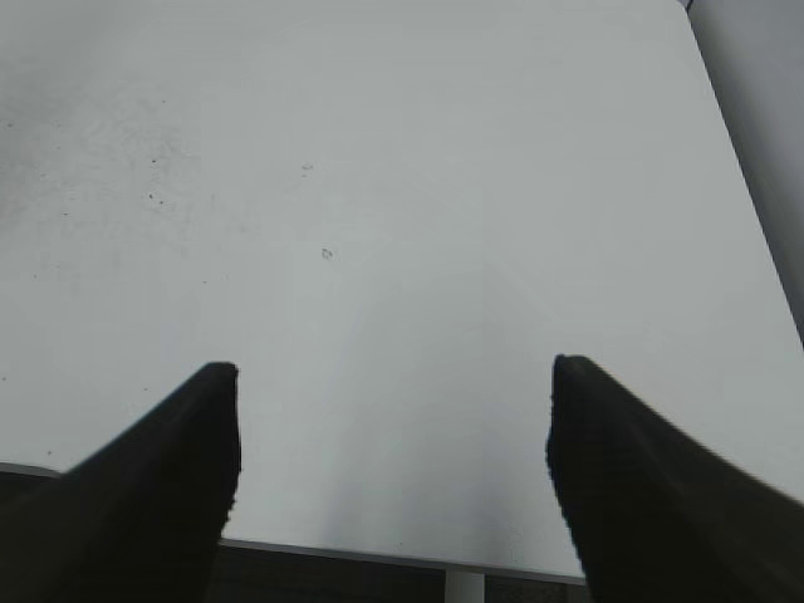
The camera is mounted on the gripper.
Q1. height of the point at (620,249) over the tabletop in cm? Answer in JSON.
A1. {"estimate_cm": 0.0}

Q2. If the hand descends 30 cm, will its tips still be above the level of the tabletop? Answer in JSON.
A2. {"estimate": false}

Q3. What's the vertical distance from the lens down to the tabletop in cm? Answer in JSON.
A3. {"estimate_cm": 32.5}

